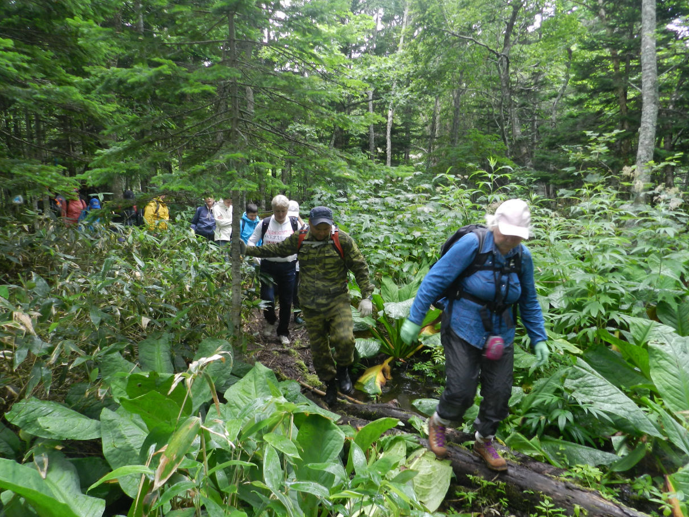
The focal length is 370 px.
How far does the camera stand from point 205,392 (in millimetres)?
2333

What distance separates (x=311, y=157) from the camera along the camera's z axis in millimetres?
3835

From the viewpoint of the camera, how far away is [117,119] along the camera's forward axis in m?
4.79

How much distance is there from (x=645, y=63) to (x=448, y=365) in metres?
10.5

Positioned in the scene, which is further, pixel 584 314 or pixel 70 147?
pixel 70 147

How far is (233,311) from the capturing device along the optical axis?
13.5 feet

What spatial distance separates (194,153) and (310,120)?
1.23 meters

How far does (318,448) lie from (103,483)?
1.19 m

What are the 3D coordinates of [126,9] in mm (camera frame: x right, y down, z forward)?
(-3153, -3590, 5415)

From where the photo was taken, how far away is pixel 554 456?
9.95 feet

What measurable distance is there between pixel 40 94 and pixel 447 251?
418 centimetres

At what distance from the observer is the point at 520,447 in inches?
124

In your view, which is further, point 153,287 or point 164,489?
point 153,287

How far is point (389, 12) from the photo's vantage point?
2440cm

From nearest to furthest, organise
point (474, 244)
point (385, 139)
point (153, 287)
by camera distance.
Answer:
point (474, 244) < point (153, 287) < point (385, 139)

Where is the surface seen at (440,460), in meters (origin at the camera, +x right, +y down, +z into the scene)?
(0.73, 1.54, 2.85)

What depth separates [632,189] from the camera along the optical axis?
6.65 meters

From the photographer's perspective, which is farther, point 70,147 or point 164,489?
point 70,147

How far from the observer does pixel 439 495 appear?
258cm

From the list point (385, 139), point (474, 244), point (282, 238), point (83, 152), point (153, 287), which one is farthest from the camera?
point (385, 139)

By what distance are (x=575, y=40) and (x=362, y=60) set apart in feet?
27.8

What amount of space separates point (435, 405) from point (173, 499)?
250 centimetres

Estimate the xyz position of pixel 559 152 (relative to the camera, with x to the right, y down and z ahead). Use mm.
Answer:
(8269, -4081, 14487)
